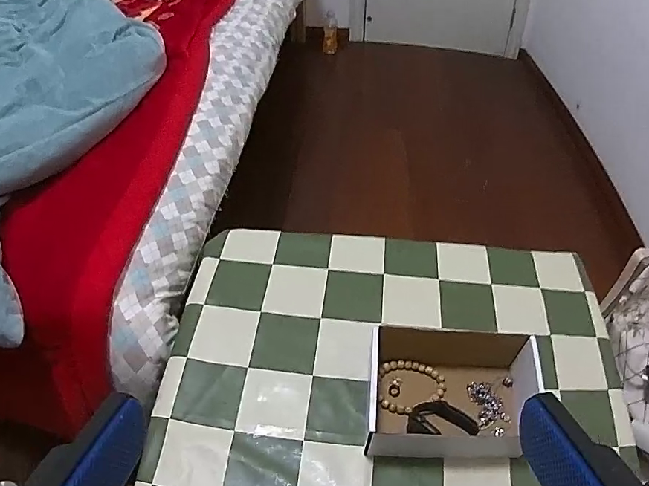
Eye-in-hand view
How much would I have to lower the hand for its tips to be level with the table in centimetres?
I'd estimate 34.4 cm.
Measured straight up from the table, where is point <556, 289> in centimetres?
Its height is 0.0 cm.
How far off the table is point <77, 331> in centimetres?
Its height is 2.2 cm.
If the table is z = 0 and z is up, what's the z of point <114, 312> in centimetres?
It's 2.3 cm up.
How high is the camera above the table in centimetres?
The camera is at 46.5 cm.
